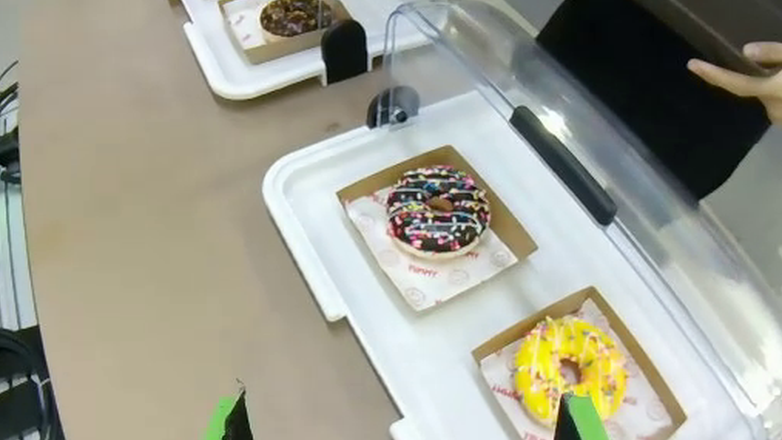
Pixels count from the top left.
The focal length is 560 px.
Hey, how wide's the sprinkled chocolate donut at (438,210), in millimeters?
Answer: 90 millimeters
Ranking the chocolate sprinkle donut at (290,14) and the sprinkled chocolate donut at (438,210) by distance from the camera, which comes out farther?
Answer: The chocolate sprinkle donut
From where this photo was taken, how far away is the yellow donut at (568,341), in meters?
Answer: 0.427 meters
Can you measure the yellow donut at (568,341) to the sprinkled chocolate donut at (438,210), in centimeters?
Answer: 15.9 centimeters
